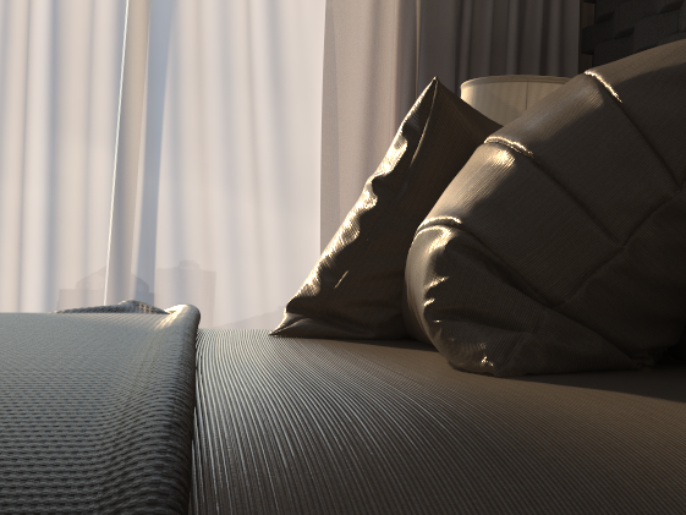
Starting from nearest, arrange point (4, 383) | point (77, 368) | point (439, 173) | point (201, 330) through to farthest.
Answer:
point (4, 383)
point (77, 368)
point (439, 173)
point (201, 330)

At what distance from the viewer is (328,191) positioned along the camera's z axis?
3850 mm

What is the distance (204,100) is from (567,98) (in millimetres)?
2670

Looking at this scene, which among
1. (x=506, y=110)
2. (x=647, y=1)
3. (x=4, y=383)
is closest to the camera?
(x=4, y=383)

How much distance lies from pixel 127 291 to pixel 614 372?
2.68 meters

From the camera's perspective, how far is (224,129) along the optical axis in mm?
3781

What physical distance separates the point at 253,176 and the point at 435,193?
2.30 metres

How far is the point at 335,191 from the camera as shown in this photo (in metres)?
3.85

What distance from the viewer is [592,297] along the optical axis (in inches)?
44.1

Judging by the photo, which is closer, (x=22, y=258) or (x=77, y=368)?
(x=77, y=368)

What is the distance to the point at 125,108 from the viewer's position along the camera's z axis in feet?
12.0

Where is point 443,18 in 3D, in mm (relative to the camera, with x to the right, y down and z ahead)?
(362, -874, 3918)

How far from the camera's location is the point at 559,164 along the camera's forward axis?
1143 millimetres

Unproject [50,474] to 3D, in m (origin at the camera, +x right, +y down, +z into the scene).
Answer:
(-0.14, 0.10, 0.56)

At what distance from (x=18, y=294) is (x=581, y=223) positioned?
2.76 m

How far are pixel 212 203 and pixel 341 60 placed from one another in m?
0.67

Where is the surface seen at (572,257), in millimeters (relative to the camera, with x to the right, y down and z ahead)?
(240, 1, 1113)

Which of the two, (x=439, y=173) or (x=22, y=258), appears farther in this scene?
(x=22, y=258)

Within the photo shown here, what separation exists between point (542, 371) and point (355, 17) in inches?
116

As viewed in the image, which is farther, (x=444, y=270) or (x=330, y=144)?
(x=330, y=144)

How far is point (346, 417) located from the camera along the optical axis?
76 centimetres

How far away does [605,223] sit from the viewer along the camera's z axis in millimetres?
1108

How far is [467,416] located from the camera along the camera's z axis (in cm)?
77
